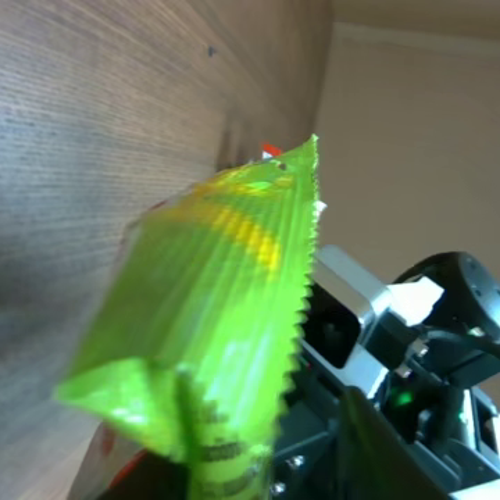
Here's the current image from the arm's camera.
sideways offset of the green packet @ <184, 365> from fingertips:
left 1.3 centimeters
